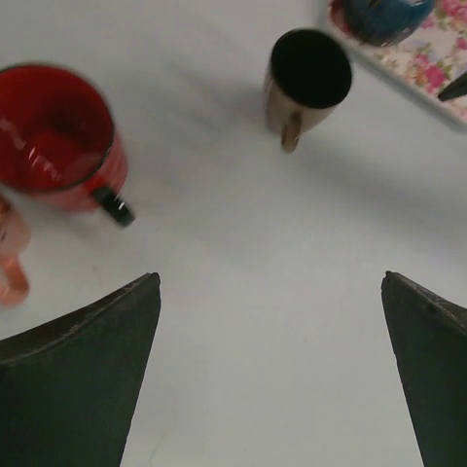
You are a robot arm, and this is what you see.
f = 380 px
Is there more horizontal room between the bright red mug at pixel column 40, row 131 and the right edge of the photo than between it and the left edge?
Yes.

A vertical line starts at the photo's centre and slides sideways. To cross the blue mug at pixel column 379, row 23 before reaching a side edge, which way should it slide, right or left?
Right.

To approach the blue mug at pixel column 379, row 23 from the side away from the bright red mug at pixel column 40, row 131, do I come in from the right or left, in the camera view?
Right.

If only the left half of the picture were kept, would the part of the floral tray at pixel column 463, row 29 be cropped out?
Yes.

